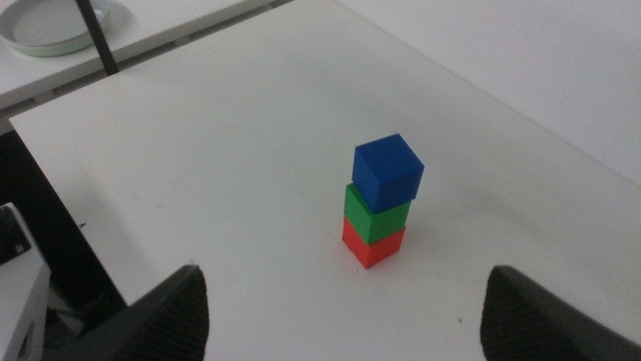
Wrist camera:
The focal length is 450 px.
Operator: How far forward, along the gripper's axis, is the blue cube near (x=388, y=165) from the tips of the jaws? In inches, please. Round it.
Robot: 12 in
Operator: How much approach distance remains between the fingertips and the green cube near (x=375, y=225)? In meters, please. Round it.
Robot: 0.32 m
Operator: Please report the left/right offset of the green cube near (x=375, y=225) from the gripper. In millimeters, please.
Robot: 48 mm right
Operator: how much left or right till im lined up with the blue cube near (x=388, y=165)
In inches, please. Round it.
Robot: 2 in right
